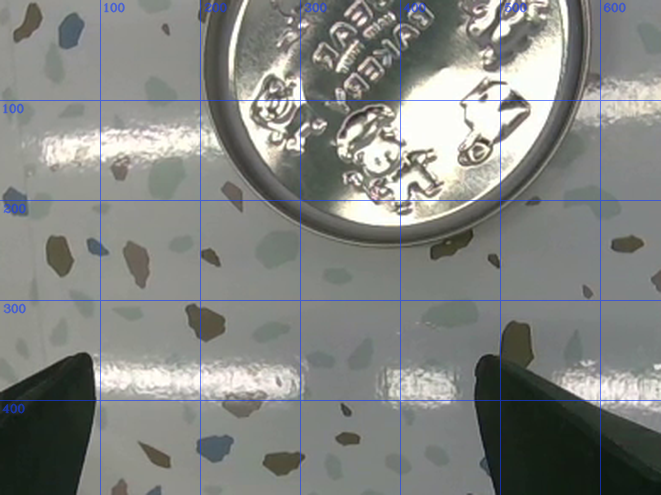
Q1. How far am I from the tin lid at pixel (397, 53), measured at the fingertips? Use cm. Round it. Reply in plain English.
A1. Distance is 15cm.

